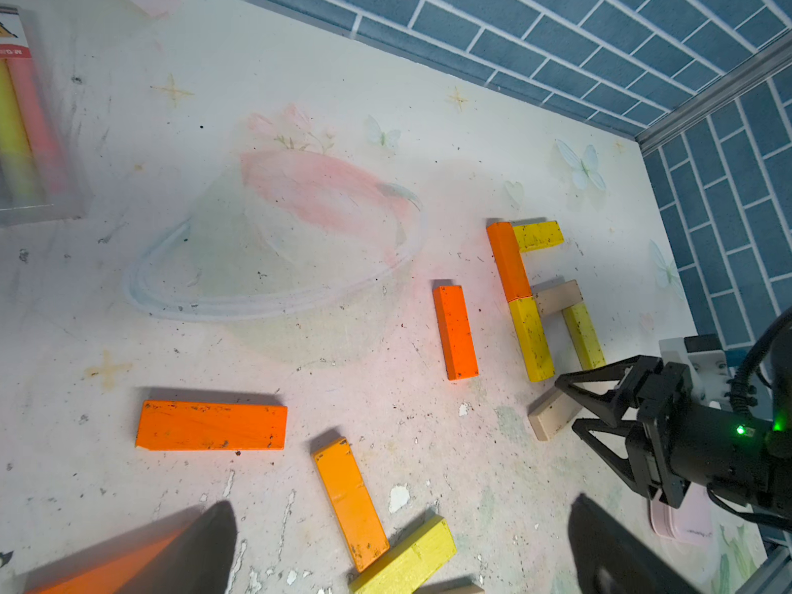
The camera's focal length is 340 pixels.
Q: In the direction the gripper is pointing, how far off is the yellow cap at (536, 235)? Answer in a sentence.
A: The along-axis distance from the fingertips to the yellow cap at (536, 235) works out to 35.9 cm.
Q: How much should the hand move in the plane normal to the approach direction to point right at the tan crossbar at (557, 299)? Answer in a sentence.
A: It's 19.2 cm right and 9.3 cm down in the gripper's frame.
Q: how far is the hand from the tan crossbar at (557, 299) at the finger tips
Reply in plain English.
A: Distance from the fingertips to the tan crossbar at (557, 299): 38.4 cm.
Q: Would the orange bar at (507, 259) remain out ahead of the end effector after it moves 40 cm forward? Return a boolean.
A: False
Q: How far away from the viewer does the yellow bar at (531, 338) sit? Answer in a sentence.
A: Along the camera's viewing axis, the yellow bar at (531, 338) is 38.2 cm out.
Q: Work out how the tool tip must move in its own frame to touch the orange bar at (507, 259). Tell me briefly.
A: It's 12.2 cm right, 4.3 cm down and 31.3 cm forward.
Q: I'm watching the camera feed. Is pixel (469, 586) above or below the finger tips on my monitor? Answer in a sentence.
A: In the image, pixel (469, 586) is below the finger tips.
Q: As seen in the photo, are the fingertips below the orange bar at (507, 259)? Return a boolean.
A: True.
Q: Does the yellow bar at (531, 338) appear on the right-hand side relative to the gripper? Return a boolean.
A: True
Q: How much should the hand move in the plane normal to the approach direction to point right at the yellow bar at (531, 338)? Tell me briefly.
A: Go 14.5 cm right and 11.2 cm down.
